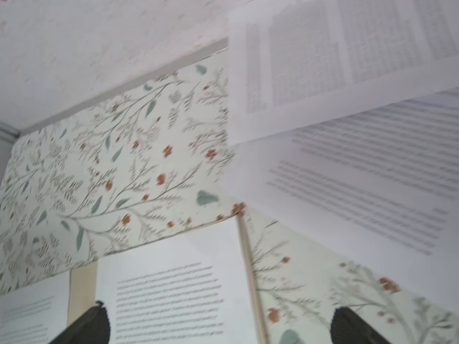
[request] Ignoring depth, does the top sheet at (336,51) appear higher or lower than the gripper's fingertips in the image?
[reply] higher
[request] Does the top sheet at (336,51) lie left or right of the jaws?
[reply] right
